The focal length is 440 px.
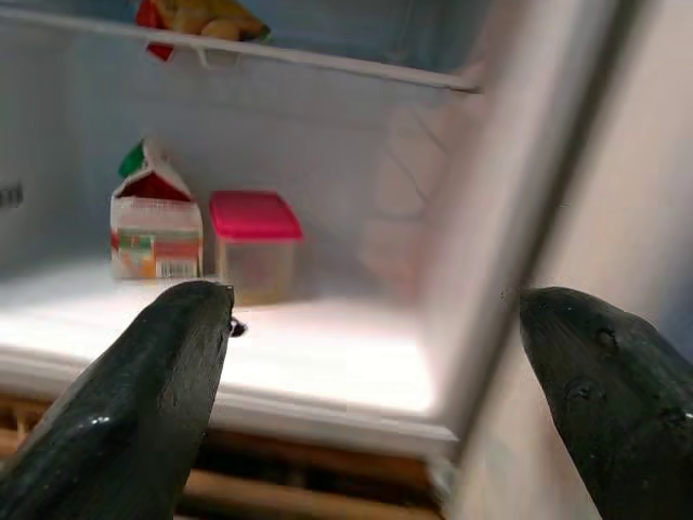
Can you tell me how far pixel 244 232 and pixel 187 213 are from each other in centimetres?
5.7

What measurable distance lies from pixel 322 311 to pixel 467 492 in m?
0.162

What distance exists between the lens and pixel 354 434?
26.7 centimetres

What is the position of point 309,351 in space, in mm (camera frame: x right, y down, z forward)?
(-25, 67, 306)

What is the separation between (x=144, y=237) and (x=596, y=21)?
30.6cm

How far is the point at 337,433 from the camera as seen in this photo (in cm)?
26.7

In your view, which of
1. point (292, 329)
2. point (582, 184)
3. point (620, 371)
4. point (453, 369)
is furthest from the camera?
point (292, 329)

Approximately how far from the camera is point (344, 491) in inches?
10.58

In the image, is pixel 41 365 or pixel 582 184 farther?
pixel 41 365

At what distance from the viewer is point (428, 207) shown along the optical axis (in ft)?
1.276

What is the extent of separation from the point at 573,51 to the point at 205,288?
0.574ft

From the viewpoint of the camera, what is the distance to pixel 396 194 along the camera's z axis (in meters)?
0.408

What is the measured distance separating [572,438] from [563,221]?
0.418 feet

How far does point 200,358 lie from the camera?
0.078 m

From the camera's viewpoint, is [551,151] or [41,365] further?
[41,365]

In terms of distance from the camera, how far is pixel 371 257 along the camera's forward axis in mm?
420

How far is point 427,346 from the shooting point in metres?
0.311

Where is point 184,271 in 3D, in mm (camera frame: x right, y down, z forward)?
(-129, 13, 353)

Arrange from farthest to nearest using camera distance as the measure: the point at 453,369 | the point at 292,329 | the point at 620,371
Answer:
the point at 292,329 > the point at 453,369 > the point at 620,371

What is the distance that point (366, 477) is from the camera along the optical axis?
0.903 ft

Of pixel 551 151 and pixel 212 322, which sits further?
pixel 551 151

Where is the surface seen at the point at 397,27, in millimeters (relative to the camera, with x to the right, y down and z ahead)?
(56, -244, 470)

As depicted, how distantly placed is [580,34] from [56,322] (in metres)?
0.339
